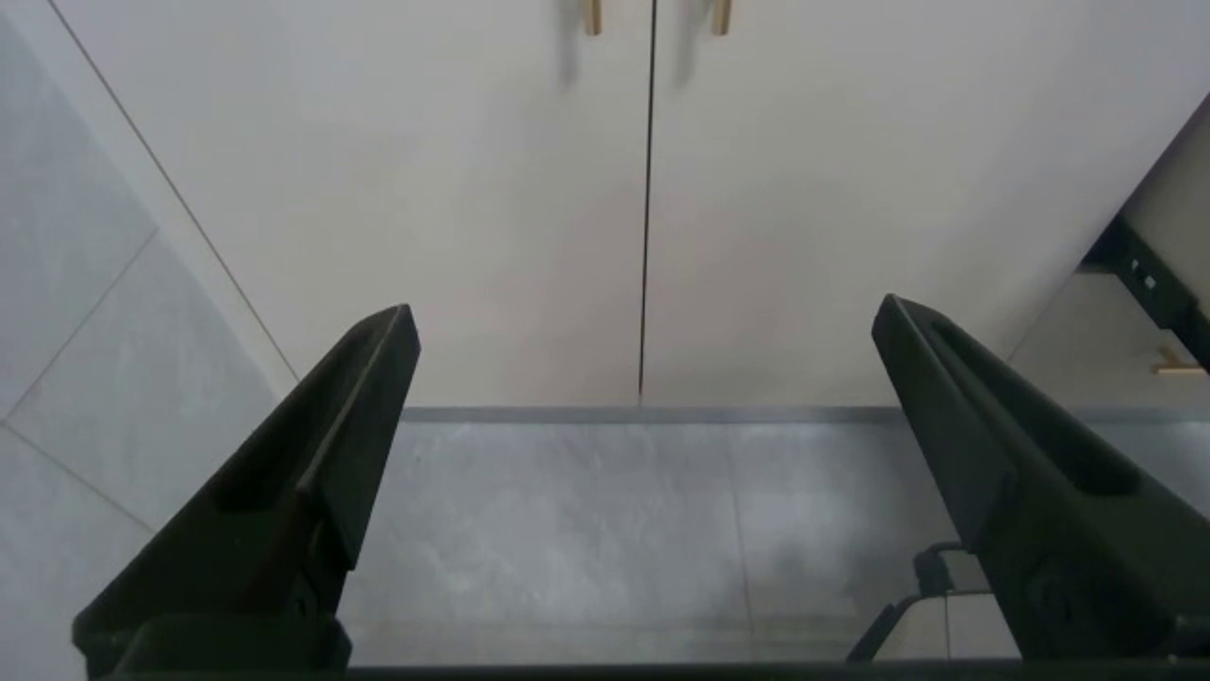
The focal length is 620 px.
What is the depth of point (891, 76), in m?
0.429
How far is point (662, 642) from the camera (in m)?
0.654
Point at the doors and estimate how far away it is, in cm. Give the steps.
Location: (853, 171)
Edges: (653, 202), (1123, 202)
Apparent size = 1123 − 653 = 470 px
Real size ≈ 39.8 cm
Distance from the camera = focal length × real size ÷ apparent size = 620 × 39.8 ÷ 470 = 52.5 cm
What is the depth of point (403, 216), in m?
0.509
